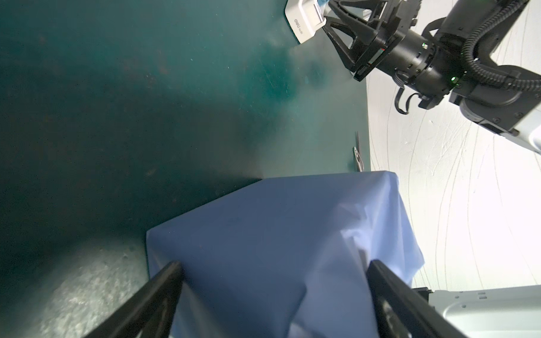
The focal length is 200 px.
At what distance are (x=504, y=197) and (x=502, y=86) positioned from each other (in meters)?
0.42

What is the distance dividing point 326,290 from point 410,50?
0.979 feet

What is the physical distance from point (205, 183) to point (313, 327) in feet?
0.43

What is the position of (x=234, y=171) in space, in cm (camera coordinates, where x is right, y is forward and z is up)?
(-3.6, 19.9, -0.2)

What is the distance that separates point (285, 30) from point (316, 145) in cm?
16.8

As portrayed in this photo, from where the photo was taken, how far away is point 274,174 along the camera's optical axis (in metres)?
0.25

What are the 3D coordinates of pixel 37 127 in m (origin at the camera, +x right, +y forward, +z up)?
(-0.119, 0.101, 0.020)

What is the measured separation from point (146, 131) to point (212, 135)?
0.05m

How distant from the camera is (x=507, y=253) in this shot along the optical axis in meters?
0.48

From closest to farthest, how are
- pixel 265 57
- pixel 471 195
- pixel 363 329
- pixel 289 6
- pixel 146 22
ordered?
pixel 363 329, pixel 146 22, pixel 265 57, pixel 289 6, pixel 471 195

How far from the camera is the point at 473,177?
1.663 feet

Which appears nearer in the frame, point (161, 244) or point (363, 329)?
point (363, 329)

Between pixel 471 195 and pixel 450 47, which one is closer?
pixel 450 47

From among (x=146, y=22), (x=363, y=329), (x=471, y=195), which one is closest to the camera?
(x=363, y=329)

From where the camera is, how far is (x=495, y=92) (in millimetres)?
225

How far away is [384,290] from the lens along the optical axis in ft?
0.27

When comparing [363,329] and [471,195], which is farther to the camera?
[471,195]

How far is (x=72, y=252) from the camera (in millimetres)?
111

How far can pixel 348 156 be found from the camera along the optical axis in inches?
17.99

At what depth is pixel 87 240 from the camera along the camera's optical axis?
0.12 metres

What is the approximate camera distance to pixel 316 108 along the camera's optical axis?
344 millimetres

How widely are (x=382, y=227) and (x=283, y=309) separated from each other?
8.0 centimetres

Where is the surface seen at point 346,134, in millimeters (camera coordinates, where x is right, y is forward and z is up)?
(175, 455, 75)
